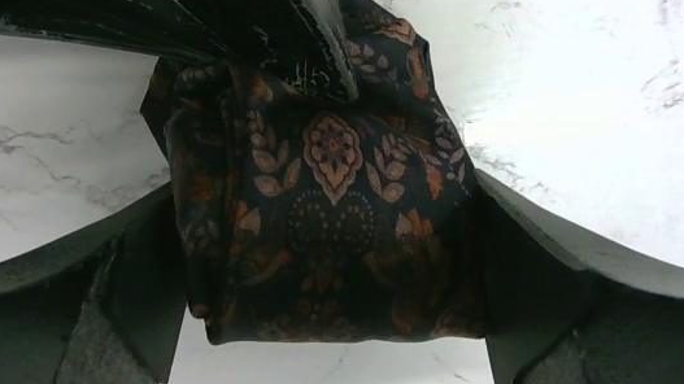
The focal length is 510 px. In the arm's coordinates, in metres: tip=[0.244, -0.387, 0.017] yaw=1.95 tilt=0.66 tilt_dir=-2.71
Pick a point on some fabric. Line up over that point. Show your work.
Fabric: at (327, 219)
Where the gripper would land: (331, 182)
Gap right in the picture ≈ 0.001 m
Gap up in the picture ≈ 0.007 m (measured parallel to the ground, though from here the point appears below the landing spot)
Picture right, in the arm's axes = (cos(yaw), sin(yaw)) = (cos(1.95), sin(1.95)) = (-0.370, 0.929)
Picture up, in the arm's axes = (-sin(yaw), cos(yaw)) = (-0.929, -0.370)
Move = gap right × picture right + gap up × picture up = 0.001 × (-0.370, 0.929) + 0.007 × (-0.929, -0.370) = (-0.007, -0.002) m
Goal = tip + move = (0.244, -0.387) + (-0.007, -0.002) = (0.237, -0.389) m
Length of the move = √((-0.007)² + (-0.002)²) = 0.007 m
Lined up before moving (within 0.02 m)? 0.007 < 0.02, so yes
